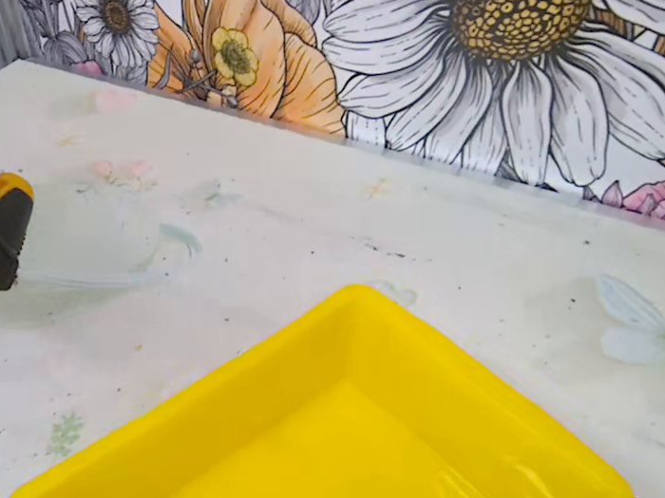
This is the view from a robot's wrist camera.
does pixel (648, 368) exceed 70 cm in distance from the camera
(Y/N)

N

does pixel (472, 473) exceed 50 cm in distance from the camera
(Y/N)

N

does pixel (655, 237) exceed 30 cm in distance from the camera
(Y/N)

Y

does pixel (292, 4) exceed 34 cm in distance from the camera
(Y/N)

Y

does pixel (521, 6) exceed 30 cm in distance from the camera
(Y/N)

Y

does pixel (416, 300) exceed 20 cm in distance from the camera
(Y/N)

Y

